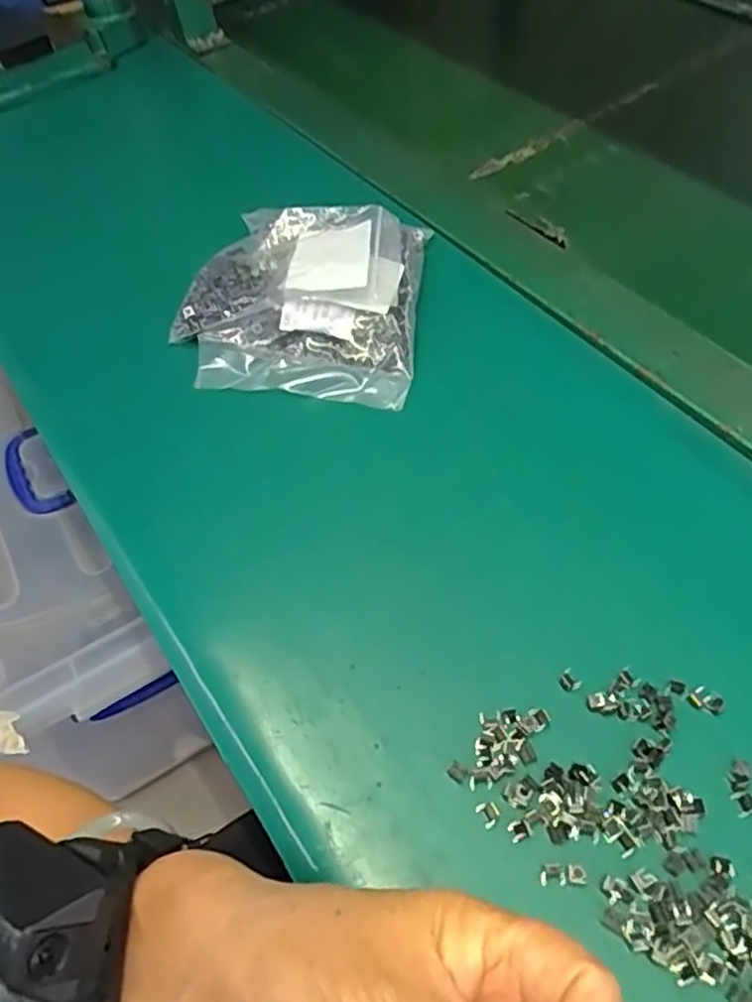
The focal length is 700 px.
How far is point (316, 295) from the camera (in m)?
0.425
